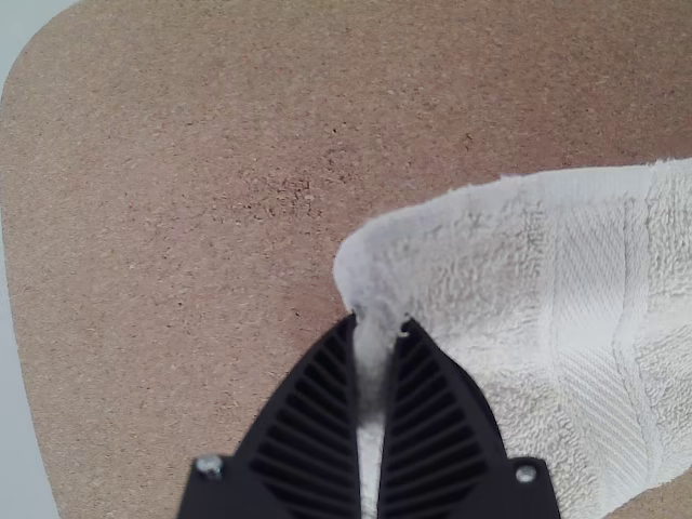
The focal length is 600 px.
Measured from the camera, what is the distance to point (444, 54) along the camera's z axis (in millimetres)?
200

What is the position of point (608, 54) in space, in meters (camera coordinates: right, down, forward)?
(0.089, -0.082, 0.197)

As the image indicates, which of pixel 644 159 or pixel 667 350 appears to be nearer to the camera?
pixel 667 350

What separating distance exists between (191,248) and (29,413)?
105 mm

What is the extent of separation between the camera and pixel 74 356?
0.201 m

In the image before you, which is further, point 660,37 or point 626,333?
point 660,37

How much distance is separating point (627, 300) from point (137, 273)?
0.537 ft

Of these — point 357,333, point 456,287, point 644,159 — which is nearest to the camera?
point 357,333

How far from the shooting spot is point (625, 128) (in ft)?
0.636

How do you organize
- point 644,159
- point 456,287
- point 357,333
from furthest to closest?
point 644,159 → point 456,287 → point 357,333

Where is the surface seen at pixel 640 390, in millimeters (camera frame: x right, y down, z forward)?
(76, 34, 151)

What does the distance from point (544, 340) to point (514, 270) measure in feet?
0.068

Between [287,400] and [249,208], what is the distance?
0.375ft

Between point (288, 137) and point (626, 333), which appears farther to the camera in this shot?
point (288, 137)

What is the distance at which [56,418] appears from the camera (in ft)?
0.657

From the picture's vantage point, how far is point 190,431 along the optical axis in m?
0.195

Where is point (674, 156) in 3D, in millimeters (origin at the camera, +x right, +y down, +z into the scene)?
(112, -42, 192)

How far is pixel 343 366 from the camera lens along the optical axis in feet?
0.365

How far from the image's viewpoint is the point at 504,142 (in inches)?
7.72

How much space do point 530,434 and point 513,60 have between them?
0.424ft

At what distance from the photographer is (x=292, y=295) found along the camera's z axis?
0.197 meters

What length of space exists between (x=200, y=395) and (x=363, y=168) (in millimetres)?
96

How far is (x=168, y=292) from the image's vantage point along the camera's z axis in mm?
200
